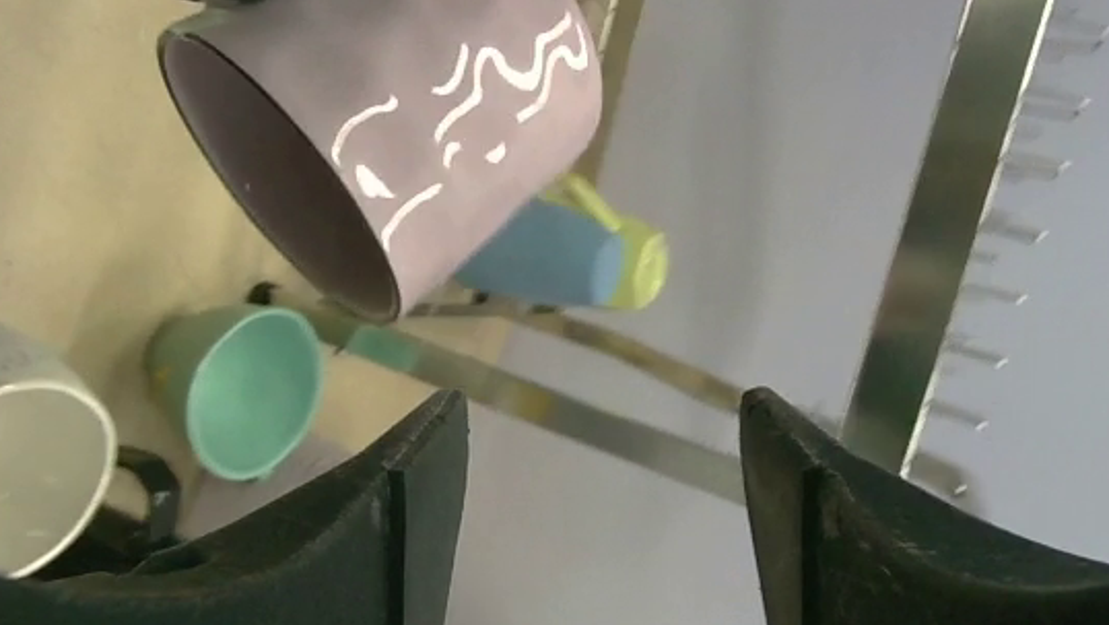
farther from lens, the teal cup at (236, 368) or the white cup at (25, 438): the teal cup
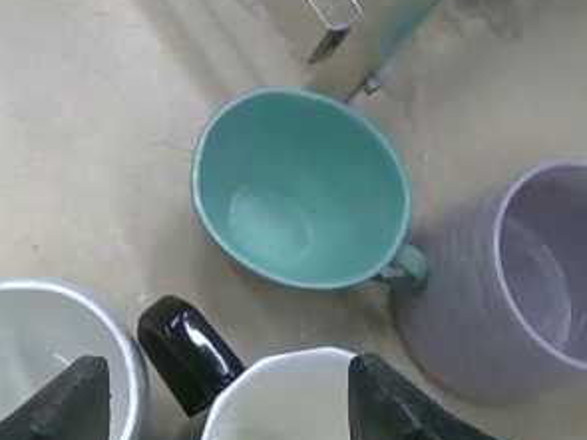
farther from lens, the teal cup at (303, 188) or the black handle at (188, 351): the teal cup
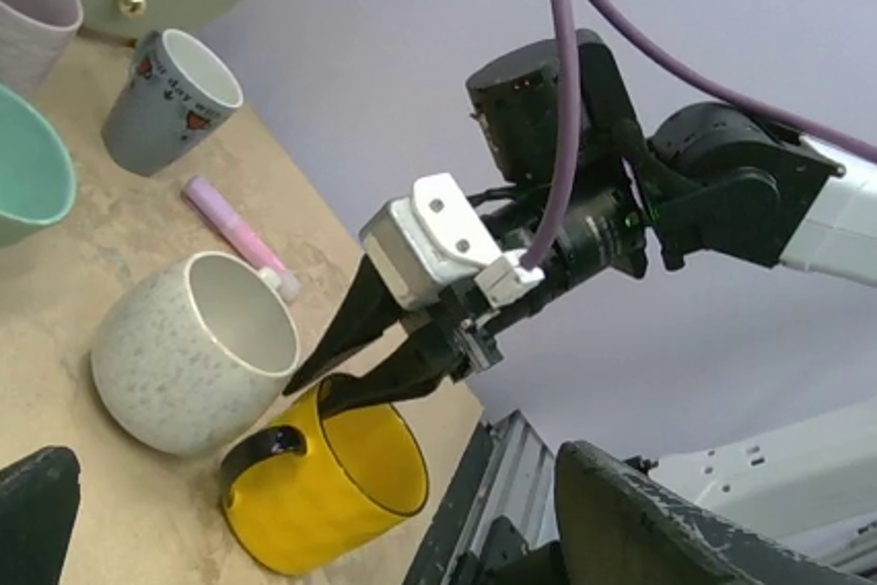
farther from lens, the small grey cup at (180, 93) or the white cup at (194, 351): the small grey cup
